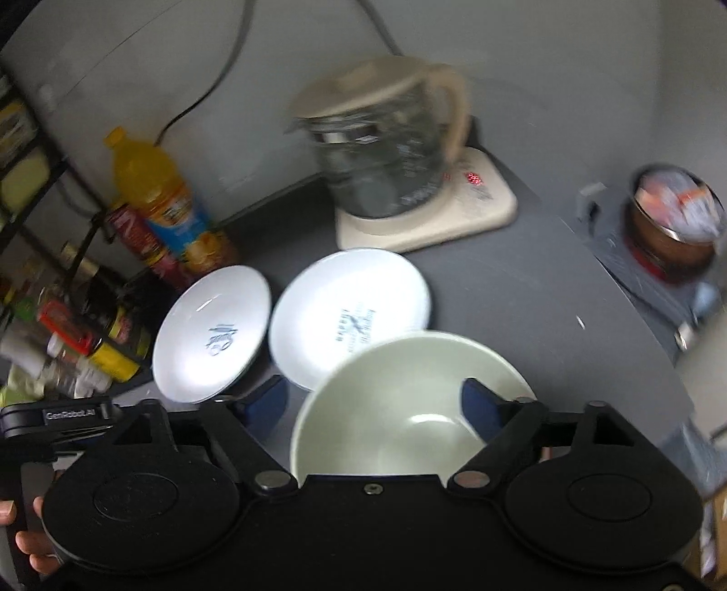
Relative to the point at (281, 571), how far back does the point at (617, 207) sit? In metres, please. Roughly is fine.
0.66 metres
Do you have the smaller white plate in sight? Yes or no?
yes
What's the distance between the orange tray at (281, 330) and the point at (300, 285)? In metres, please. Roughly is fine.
I don't see an orange tray.
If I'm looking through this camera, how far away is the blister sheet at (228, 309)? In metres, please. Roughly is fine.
I'd need a view that shows the blister sheet, and this one doesn't.
